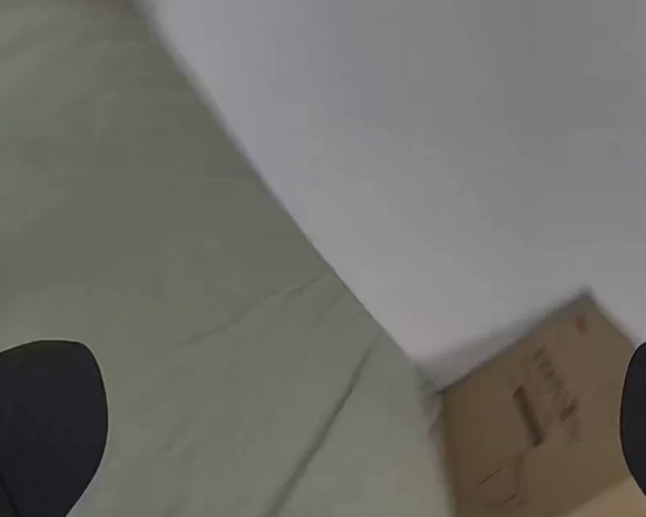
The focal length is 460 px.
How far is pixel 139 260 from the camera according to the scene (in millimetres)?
578

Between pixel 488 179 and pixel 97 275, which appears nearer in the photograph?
pixel 97 275

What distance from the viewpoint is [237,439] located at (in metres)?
0.53

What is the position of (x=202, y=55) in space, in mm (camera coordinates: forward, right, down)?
(1063, -313, -494)

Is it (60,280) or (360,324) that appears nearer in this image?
(60,280)

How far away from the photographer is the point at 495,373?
3.731ft

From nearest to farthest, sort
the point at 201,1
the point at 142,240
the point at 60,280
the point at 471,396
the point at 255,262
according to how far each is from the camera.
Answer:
the point at 60,280
the point at 142,240
the point at 255,262
the point at 201,1
the point at 471,396

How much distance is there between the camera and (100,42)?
0.77 m

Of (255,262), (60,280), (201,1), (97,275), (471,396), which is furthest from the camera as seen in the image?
(471,396)

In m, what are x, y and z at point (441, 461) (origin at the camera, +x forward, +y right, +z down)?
(0.926, 0.236, 0.441)

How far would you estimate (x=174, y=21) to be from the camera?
41.08 inches

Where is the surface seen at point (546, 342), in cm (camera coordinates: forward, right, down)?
(107.5, 54.5, 23.4)

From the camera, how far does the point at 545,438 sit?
2.748ft

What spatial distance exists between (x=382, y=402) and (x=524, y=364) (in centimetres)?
40.8

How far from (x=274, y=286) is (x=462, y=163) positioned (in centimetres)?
54.2

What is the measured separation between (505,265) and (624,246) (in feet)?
1.11

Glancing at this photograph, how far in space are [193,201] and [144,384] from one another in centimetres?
39.1

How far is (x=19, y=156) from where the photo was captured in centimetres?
47.0

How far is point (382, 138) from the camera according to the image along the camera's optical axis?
3.496 ft

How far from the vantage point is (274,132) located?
3.611ft

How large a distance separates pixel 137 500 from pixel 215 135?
32.82 inches

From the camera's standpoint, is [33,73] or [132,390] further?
[33,73]

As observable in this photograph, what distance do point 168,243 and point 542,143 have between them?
0.87 meters
